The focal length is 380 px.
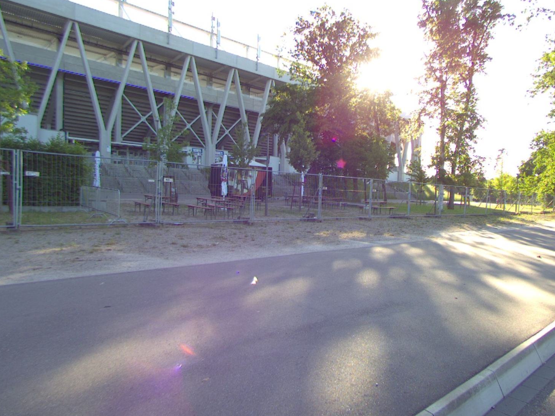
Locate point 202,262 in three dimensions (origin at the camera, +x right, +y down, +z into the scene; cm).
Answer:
(-134, 95, 681)

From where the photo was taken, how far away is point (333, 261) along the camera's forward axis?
7459 mm

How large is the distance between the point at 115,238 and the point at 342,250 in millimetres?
5420

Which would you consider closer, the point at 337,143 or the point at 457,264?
the point at 457,264

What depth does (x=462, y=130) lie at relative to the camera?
3381 cm

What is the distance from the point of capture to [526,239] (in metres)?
12.9

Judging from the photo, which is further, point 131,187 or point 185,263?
point 131,187

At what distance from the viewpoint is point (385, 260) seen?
7734mm

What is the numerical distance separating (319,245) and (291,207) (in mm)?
15242

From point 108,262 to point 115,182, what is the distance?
128 ft

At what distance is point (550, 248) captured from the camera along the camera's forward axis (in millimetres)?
11095

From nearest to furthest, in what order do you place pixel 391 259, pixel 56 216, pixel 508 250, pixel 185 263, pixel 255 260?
pixel 185 263
pixel 255 260
pixel 391 259
pixel 508 250
pixel 56 216

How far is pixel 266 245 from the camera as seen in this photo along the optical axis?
9.15 meters

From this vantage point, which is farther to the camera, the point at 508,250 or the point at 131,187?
the point at 131,187

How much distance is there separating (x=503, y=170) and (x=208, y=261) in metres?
54.3

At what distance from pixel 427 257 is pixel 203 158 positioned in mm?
55458

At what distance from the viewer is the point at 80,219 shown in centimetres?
1242

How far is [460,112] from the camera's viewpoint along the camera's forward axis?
28919 mm

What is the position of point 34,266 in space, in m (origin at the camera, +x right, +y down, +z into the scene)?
(-3.72, 0.87, 5.88)

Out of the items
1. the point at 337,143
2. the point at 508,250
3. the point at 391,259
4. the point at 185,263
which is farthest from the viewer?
the point at 337,143

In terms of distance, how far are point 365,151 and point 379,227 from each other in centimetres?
2026

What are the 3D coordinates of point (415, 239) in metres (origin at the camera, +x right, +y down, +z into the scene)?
(4.25, 0.95, 11.58)

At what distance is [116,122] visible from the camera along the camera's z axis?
58664 mm
